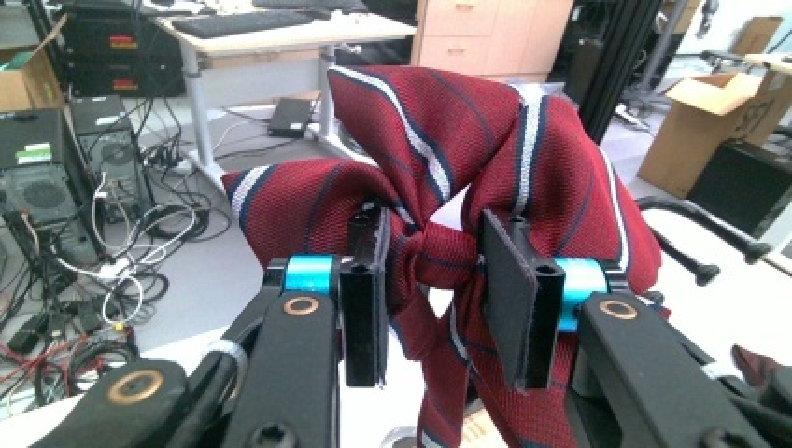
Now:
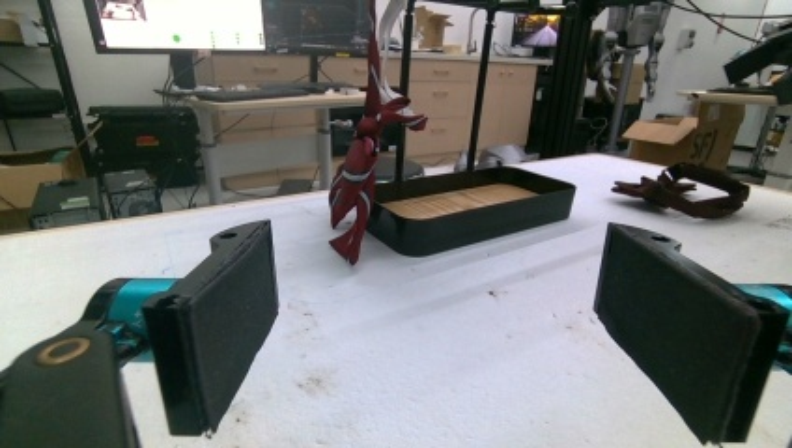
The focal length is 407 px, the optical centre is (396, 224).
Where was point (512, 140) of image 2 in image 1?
[537, 64]
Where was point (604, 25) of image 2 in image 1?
out of view
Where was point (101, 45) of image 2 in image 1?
out of view
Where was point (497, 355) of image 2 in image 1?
out of view
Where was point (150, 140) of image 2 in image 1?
[127, 42]
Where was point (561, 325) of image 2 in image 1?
out of view
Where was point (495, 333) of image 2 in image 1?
out of view
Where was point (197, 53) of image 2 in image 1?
out of view
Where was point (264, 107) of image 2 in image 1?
[256, 47]
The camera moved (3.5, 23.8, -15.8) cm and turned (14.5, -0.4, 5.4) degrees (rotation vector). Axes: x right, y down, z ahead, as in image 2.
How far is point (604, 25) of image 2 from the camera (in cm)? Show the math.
Same point in image 1: out of view, so can't triangulate
Estimated depth ≈ 327.2 cm
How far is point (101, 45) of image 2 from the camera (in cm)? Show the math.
Same point in image 1: out of view, so can't triangulate
Estimated depth ≈ 129.2 cm
